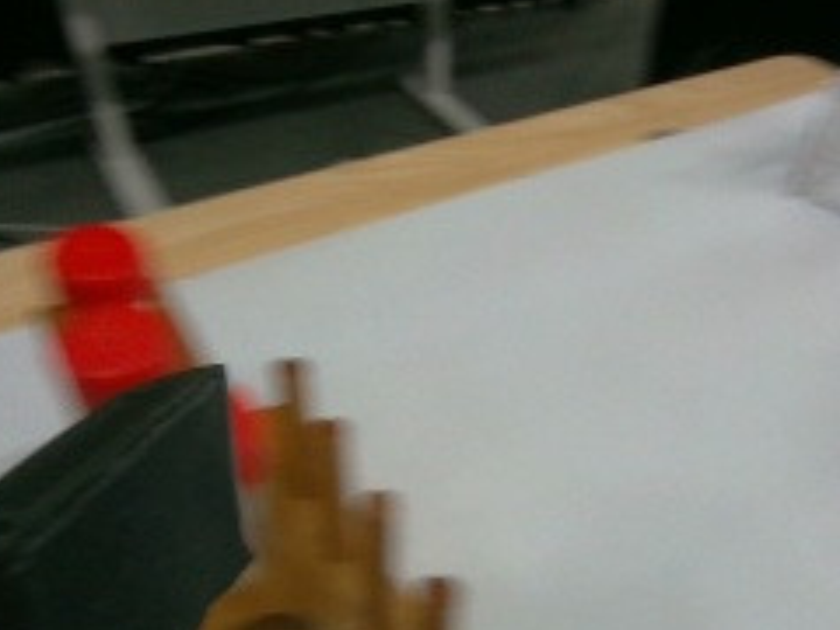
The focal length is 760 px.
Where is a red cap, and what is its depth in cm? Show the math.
Position in the image: (96, 253)
Edge pixels: (54, 264), (141, 264)
Apparent size = 141 - 54 = 87 px
True size ≈ 1.8 cm
Distance from the camera = focal length * true size / apparent size = 760 * 1.8 / 87 = 15.7 cm
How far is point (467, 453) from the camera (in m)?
0.30
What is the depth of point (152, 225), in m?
0.43
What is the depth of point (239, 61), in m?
2.01
